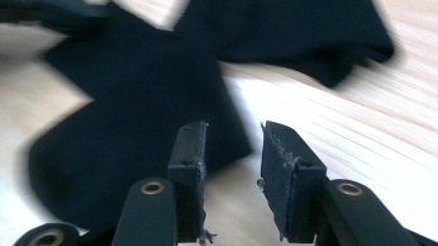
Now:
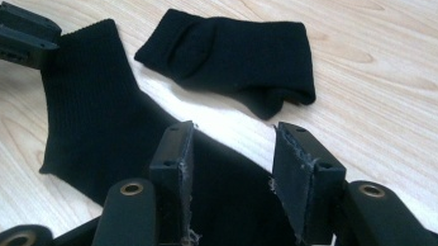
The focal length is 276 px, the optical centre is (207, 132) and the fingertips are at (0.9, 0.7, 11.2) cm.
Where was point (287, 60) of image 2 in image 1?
[353, 17]
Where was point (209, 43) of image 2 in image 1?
[255, 6]
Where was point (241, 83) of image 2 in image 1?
[299, 47]
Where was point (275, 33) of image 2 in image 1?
out of view
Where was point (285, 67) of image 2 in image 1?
[353, 25]
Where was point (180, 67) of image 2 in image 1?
[225, 36]
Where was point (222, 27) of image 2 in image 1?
out of view
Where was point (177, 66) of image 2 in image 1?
[222, 35]
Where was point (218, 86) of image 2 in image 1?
[271, 57]
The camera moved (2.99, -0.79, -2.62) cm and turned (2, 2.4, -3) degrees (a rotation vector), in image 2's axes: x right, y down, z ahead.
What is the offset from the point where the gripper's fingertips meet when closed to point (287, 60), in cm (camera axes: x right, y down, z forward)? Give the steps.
Same point in image 1: (353, 17)
Lens distortion: small
Corrected for the turn = (353, 17) rotated by (-2, -2.4, 3) degrees = (342, 38)
Disparity in x = 342 - 287 = 55 px
Pixels from centre = 342 - 207 = 135 px
Depth = (focal length * move right - pixels from centre * move ahead) / disparity = (276 * 2.99 - 135 * (-2.62)) / 55 = (825.24 - (-353.7)) / 55 = 1178.94 / 55 = 21.4 cm
Right of the camera = (x - centre x) * depth / focal length = (287 - 207) * 21.4 / 276 = 6.2 cm
Down from the camera = (y - centre y) * depth / focal length = (60 - 132) * 21.4 / 276 = -5.6 cm
Offset = (right, down, depth) - fingertips = (6.2, -5.6, 21.4) - (0.9, 0.7, 11.2) = (5.3, -6.3, 10.2) cm
Between the fingers? no
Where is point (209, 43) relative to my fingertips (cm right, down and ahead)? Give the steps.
Same point in image 1: (255, 6)
Lens distortion: small
Corrected for the turn = (255, 6) rotated by (-2, -2.4, 3) degrees = (249, 21)
Disparity in x = 249 - 209 = 40 px
Pixels from centre = 249 - 207 = 42 px
Depth = (focal length * move right - pixels from centre * move ahead) / disparity = (276 * 2.99 - 42 * (-2.62)) / 40 = (825.24 - (-110.04)) / 40 = 935.28 / 40 = 23.4 cm
Right of the camera = (x - centre x) * depth / focal length = (209 - 207) * 23.4 / 276 = 0.2 cm
Down from the camera = (y - centre y) * depth / focal length = (43 - 132) * 23.4 / 276 = -7.5 cm
Offset = (right, down, depth) - fingertips = (0.2, -7.5, 23.4) - (0.9, 0.7, 11.2) = (-0.7, -8.2, 12.2) cm
Between the fingers? no
